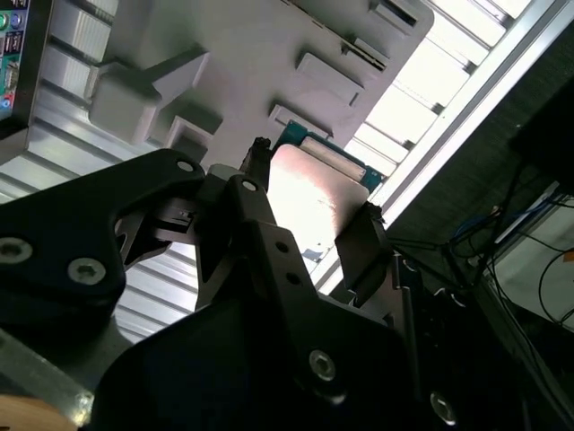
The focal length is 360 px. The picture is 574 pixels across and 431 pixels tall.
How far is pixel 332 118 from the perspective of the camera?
31.4 centimetres

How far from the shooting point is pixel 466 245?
1.33 metres

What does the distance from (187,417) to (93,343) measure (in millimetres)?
22

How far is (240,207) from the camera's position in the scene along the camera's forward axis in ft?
0.32

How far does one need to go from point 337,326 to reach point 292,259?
19mm

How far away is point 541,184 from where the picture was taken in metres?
1.19

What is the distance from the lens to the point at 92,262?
0.212 feet

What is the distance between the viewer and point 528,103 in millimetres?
1109

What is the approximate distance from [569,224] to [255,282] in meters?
1.46

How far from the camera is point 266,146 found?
5.61 inches

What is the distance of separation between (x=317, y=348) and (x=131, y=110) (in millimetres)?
158

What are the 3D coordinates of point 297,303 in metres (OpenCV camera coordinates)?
(0.002, 0.018, 0.072)

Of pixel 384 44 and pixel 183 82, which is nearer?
pixel 183 82

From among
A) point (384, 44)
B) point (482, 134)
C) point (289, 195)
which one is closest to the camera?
point (289, 195)

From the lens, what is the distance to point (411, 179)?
34.9 centimetres

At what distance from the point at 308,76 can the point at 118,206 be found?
24.2 centimetres

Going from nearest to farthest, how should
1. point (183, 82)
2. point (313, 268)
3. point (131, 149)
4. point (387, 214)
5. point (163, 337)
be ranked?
point (163, 337) → point (183, 82) → point (131, 149) → point (387, 214) → point (313, 268)

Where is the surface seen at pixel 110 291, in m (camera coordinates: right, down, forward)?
(-0.031, 0.014, 0.062)

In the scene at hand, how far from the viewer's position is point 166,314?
46.5 centimetres

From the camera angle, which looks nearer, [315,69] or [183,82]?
[183,82]

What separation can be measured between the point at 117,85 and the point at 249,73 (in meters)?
0.15

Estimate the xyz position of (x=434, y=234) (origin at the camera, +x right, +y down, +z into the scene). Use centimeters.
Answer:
(58.1, 8.2, 138.3)

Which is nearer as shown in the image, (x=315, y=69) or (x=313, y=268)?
(x=315, y=69)
